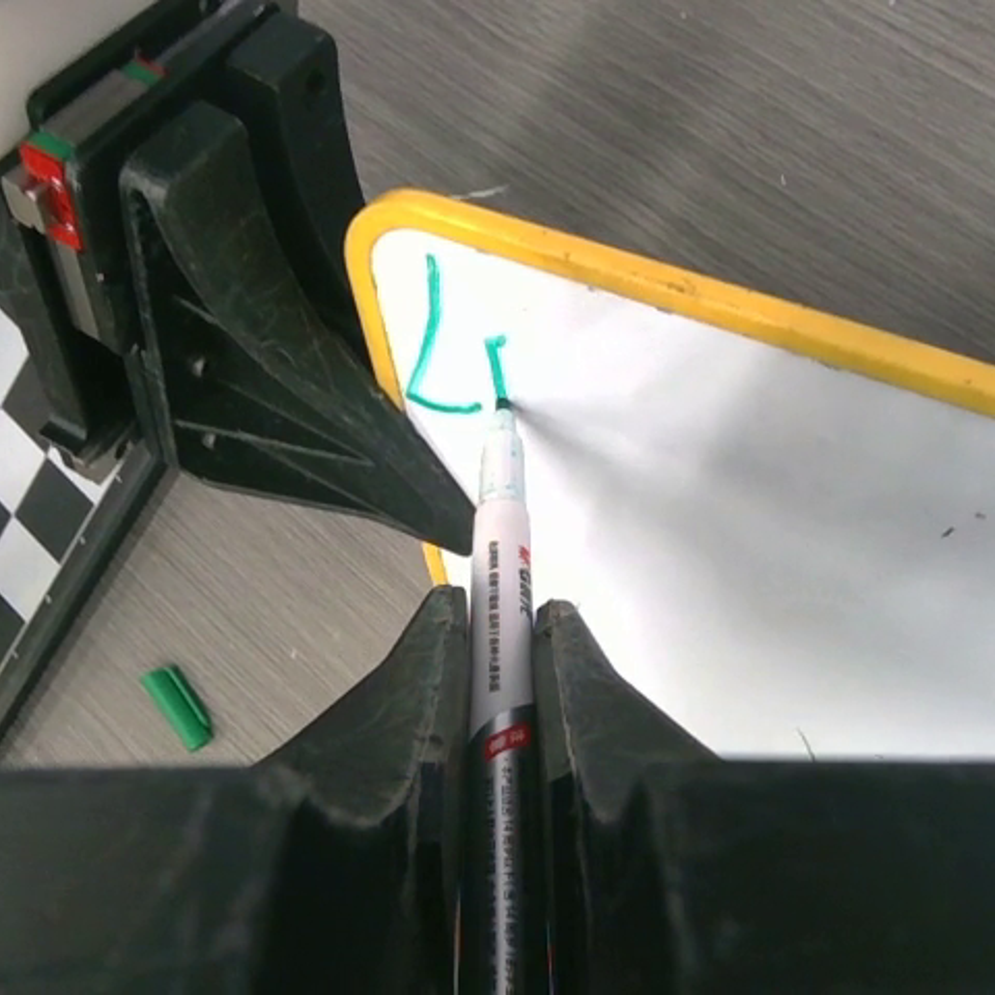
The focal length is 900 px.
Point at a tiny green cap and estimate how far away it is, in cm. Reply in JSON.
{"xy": [164, 683], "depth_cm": 40.0}
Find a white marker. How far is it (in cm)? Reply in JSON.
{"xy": [500, 513], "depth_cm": 15.2}
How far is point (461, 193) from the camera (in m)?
0.343
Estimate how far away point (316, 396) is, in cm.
19.1
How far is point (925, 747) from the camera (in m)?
0.207
